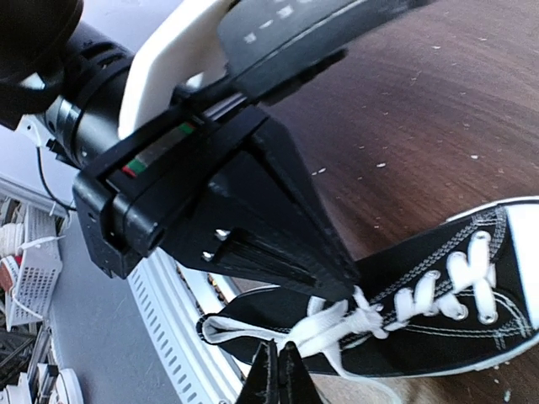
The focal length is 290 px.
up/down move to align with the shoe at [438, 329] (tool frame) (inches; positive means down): 1
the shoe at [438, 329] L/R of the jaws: right
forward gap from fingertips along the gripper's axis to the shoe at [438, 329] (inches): 1
